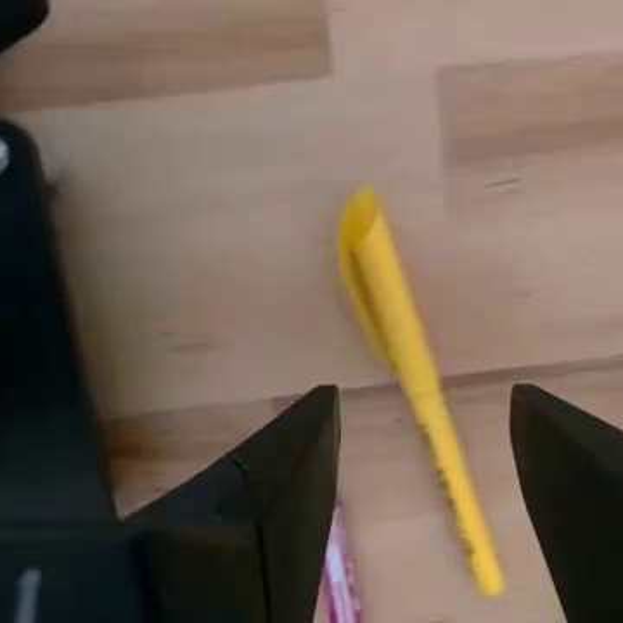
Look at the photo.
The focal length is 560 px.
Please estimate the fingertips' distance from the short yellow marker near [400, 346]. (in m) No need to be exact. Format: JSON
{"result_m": 0.06}

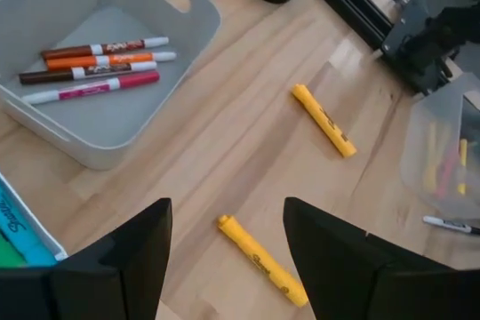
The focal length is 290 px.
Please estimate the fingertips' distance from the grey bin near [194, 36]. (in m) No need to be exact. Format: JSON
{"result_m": 0.26}

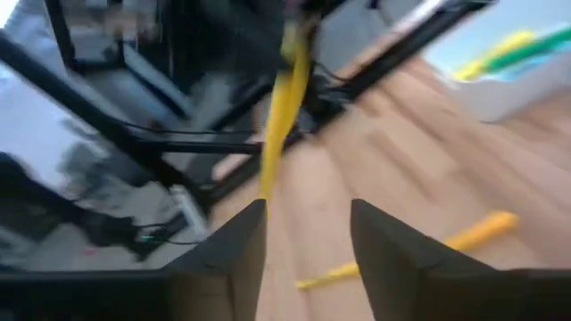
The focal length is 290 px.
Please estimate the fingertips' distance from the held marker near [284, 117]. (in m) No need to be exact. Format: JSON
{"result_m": 0.07}

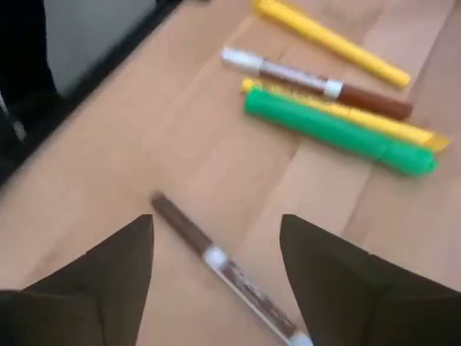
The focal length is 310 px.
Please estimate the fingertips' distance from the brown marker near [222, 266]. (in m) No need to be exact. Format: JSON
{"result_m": 0.07}

